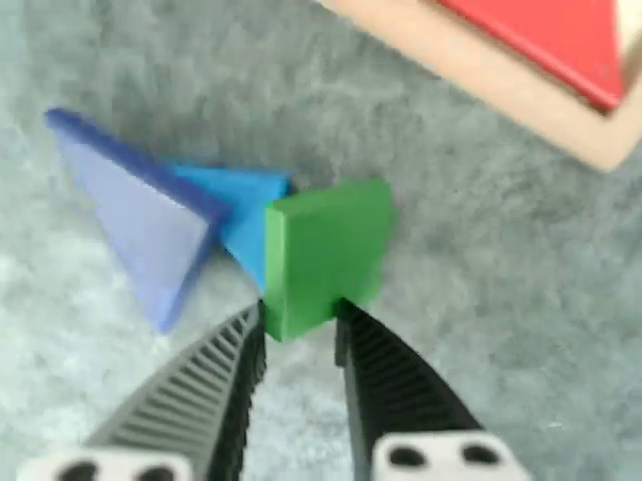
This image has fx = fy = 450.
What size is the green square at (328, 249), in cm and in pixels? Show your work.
Physical size ≈ 3.6 cm
Opposite edges: (327, 319), (330, 190)
Size in pixels = √((330 - 327)² + (319 - 190)²) = 129 px
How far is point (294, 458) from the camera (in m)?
0.16
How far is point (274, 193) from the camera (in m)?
0.12
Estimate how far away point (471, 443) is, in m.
0.07
